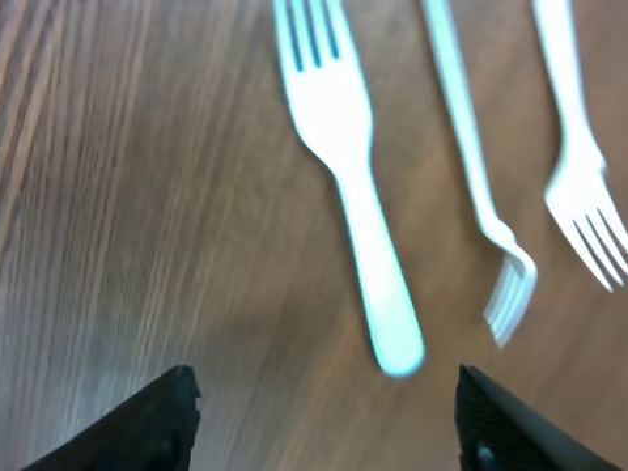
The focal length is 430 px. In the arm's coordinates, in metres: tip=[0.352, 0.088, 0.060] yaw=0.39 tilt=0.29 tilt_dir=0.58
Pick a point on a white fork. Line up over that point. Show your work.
White fork: pixel (326, 93)
Where the gripper would land: (273, 249)
Error right in the image ~ 0.018 m
Error up in the image ~ 0.057 m
Image right, in the arm's axes = (cos(yaw), sin(yaw)) = (cos(0.39), sin(0.39)) = (0.925, 0.380)
Image up, in the arm's axes = (-sin(yaw), cos(yaw)) = (-0.380, 0.925)
Move = error right * image right + error up * image up = 0.018 * (0.925, 0.380) + 0.057 * (-0.380, 0.925) = (-0.005, 0.060) m
Target = tip + move = (0.352, 0.088) + (-0.005, 0.060) = (0.347, 0.148) m
Distance to move = sqrt((-0.005)**2 + 0.060**2) = 0.060 m
Already lined up (within 0.02 m)? 0.060 >= 0.02, so no
